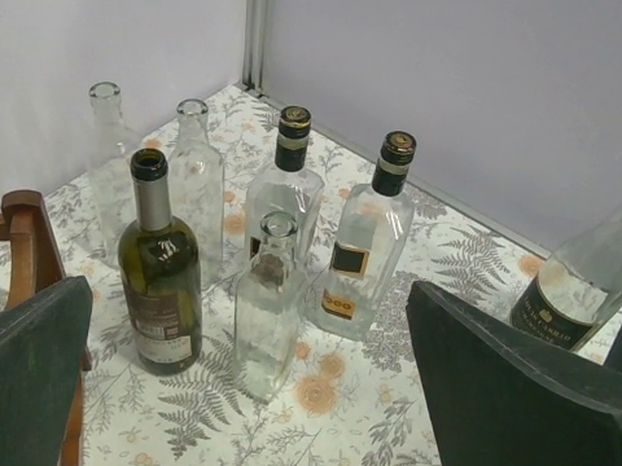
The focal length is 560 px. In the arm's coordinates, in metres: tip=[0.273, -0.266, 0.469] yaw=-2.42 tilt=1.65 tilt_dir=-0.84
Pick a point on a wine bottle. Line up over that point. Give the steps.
Wine bottle: pixel (158, 249)
Spot straight below the gripper: below the picture
Gap right in the picture ≈ -0.069 m
Gap up in the picture ≈ 0.229 m
Picture right, in the arm's axes = (cos(yaw), sin(yaw)) = (cos(-2.42), sin(-2.42)) = (-0.751, -0.661)
Picture up, in the arm's axes = (-sin(yaw), cos(yaw)) = (0.661, -0.751)
Move = gap right × picture right + gap up × picture up = -0.069 × (-0.751, -0.661) + 0.229 × (0.661, -0.751) = (0.203, -0.126) m
Target = tip + move = (0.273, -0.266) + (0.203, -0.126) = (0.476, -0.392) m
Distance to move = √(0.203² + (-0.126)²) = 0.239 m
Lined up already (within 0.02 m)? 0.239 ≥ 0.02, so no
